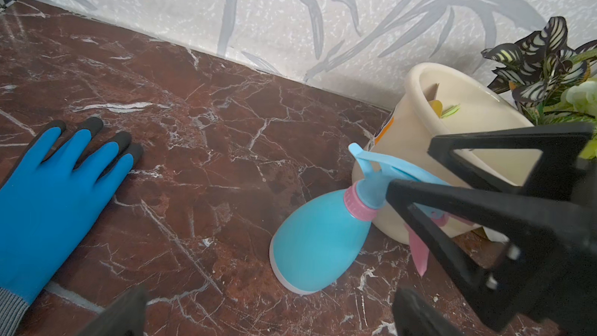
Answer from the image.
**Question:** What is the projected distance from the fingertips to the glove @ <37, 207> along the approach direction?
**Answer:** 0.133 m.

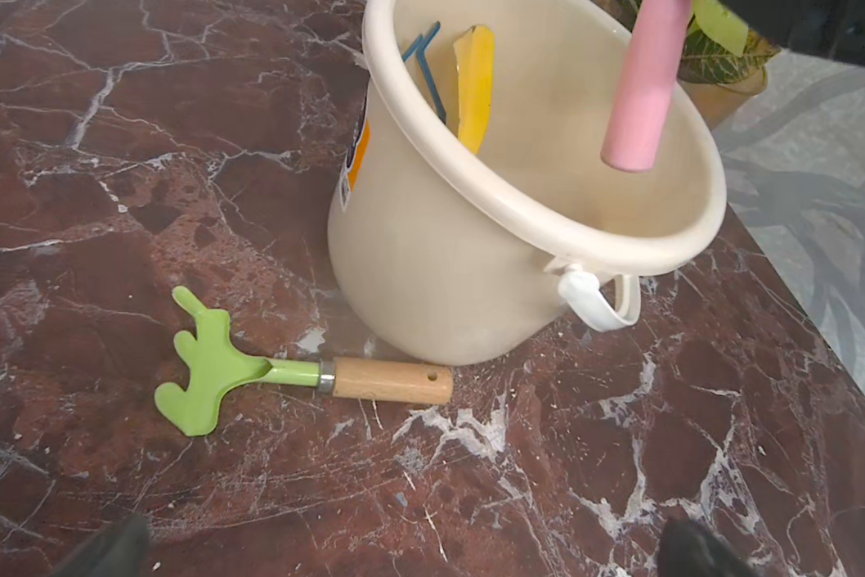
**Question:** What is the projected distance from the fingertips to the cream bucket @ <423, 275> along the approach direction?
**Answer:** 0.198 m.

